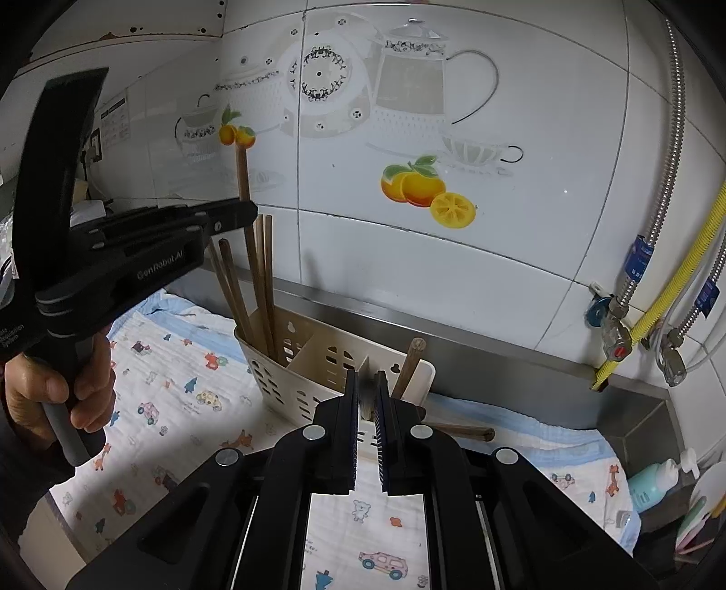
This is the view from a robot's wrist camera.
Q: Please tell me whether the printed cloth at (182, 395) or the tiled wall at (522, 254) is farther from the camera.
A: the printed cloth
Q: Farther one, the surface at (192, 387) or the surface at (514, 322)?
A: the surface at (192, 387)
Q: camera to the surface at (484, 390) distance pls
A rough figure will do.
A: 35 cm
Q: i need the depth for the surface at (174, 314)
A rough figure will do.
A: 47 cm
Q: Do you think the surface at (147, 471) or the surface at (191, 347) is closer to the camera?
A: the surface at (147, 471)
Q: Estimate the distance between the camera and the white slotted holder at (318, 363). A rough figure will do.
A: 32 cm
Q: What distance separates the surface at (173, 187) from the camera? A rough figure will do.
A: 36 cm
